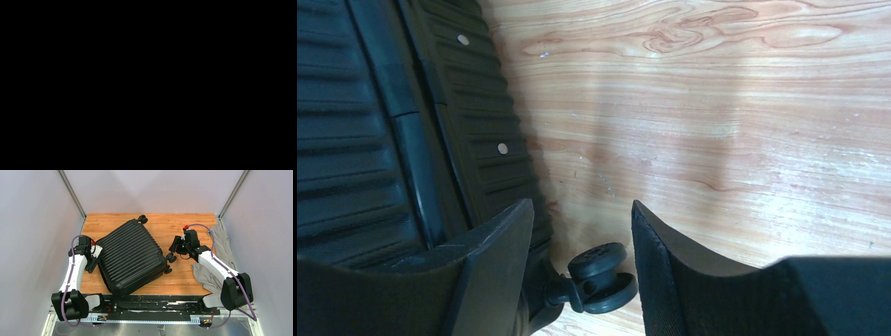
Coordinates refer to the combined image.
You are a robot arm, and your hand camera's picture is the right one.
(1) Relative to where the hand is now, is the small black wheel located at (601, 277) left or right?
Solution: right
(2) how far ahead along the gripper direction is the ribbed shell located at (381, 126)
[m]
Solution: 0.057 meters
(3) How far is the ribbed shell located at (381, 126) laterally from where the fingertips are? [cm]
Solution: left 12.5 centimeters
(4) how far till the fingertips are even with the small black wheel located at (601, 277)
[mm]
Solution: 13 millimeters
